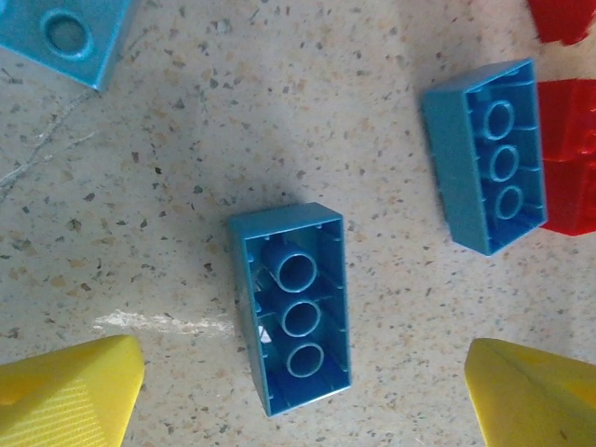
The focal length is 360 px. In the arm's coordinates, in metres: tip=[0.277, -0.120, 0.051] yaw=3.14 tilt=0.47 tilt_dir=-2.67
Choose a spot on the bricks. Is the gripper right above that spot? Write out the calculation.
Bricks: at (296, 321)
Spot straight below the gripper: (273, 315)
Gap right in the image: about 0.007 m
Gap up in the image: about -0.004 m
Image right, in the arm's axes = (cos(yaw), sin(yaw)) = (cos(3.14), sin(3.14)) = (-1.000, 0.002)
Image up, in the arm's axes = (-sin(yaw), cos(yaw)) = (-0.002, -1.000)
Move = gap right * image right + gap up * image up = 0.007 * (-1.000, 0.002) + (-0.004) * (-0.002, -1.000) = (-0.007, 0.004) m
Target = tip + move = (0.277, -0.120) + (-0.007, 0.004) = (0.270, -0.116) m
Distance to move = sqrt((-0.007)^2 + 0.004^2) = 0.008 m
Lined up (within 0.02 m)? 0.008 < 0.02, so yes
